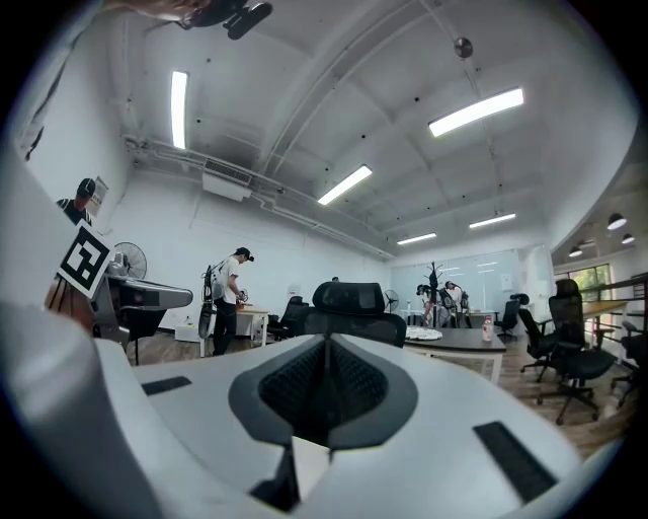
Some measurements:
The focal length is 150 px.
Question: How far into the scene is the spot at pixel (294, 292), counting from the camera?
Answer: 3.48 m

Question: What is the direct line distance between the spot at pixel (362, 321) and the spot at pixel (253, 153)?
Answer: 3.26 m

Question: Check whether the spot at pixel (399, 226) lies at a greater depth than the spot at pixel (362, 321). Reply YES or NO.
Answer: YES

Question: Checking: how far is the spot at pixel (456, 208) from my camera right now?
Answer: 3.26 m

